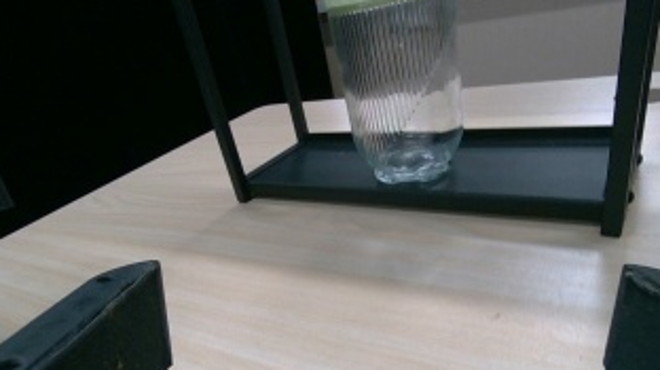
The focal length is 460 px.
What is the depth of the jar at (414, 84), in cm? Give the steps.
Physical span ~ 7.5 cm
Endpoints: (344, 89), (460, 81)
Span in the image = sqrt((460 - 344)**2 + (89 - 81)**2) = 116 px
Depth = focal length * physical span / span in the image = 460 * 7.5 / 116 = 29.7 cm
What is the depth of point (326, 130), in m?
0.564
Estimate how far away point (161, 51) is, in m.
1.088
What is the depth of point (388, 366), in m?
0.208
